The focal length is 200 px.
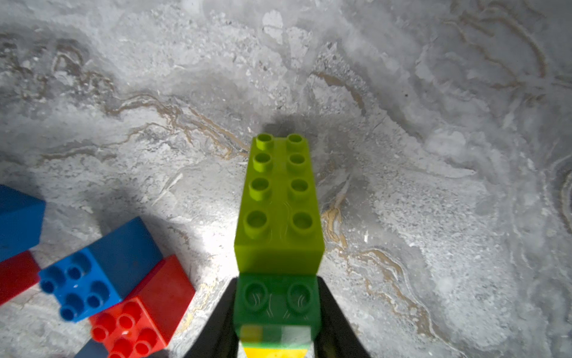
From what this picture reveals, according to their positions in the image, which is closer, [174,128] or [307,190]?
[307,190]

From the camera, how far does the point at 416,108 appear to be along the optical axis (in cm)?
12.5

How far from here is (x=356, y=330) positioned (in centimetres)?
15.4

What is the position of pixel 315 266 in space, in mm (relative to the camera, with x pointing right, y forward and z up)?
(11, 75, -30)

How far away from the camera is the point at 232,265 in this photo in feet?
0.465

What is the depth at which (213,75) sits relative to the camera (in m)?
0.118

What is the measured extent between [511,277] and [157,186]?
0.815ft

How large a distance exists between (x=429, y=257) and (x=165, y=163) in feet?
0.612

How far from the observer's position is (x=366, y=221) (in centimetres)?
13.8

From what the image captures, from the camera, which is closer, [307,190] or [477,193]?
[307,190]

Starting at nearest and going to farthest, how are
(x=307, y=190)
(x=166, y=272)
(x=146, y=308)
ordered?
(x=307, y=190) → (x=146, y=308) → (x=166, y=272)

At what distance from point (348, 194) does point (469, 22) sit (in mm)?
112

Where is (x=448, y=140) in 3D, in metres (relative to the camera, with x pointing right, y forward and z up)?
(0.101, 0.129, 0.023)

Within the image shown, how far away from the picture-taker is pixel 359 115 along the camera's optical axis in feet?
0.409

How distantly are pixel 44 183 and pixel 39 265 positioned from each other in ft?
0.192

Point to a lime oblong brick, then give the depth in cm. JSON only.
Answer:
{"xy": [279, 199], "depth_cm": 8.2}

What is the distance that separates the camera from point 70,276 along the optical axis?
0.312 ft

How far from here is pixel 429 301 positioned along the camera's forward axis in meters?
0.151
